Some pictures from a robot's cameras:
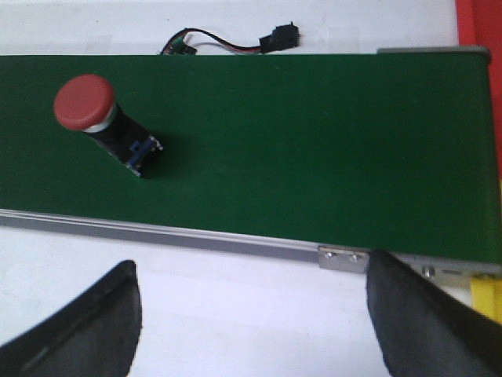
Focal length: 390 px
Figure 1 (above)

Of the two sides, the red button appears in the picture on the left.
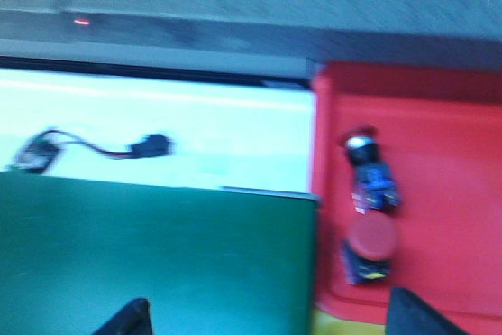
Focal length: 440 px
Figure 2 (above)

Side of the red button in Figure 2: right.
